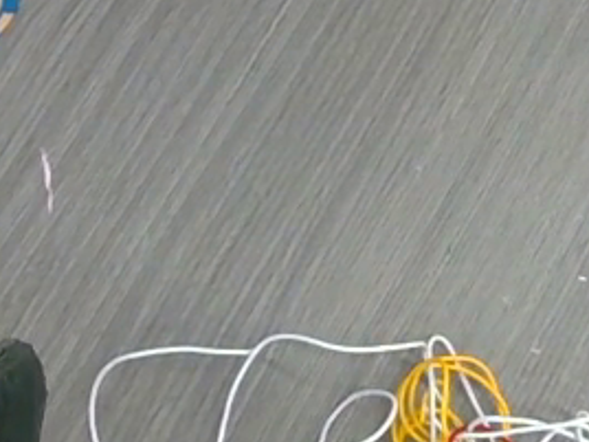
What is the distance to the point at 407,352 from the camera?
0.37m

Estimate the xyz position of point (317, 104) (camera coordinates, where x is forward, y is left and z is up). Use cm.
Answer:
(38.6, -1.0, 4.7)

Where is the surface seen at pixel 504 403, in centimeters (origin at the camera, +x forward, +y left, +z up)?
(35.0, -7.9, -6.8)

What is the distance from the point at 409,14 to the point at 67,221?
161 mm

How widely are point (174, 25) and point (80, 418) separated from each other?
0.16 meters

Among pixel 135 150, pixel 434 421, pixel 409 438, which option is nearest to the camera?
pixel 434 421

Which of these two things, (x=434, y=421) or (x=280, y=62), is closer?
(x=434, y=421)

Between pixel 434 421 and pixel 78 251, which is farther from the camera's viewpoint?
pixel 78 251

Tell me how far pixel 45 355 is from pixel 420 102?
17.8 centimetres

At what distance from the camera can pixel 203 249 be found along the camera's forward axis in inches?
14.80

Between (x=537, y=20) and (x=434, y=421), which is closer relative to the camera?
(x=434, y=421)

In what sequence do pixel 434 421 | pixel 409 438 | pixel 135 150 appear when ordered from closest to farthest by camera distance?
pixel 434 421, pixel 409 438, pixel 135 150

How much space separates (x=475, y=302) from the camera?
0.37 m

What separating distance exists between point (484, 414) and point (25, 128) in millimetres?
213

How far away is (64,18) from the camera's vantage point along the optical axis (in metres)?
0.39

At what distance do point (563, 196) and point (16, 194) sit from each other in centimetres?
21.7

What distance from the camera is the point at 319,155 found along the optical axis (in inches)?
15.04

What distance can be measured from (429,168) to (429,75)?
3.9cm

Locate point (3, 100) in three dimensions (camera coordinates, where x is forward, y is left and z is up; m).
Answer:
(0.388, 0.115, 0.048)

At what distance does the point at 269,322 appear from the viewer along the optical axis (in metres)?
0.37

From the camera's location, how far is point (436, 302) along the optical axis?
0.37 metres

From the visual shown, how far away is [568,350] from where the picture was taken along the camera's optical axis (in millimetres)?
367

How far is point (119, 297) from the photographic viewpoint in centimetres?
37.3
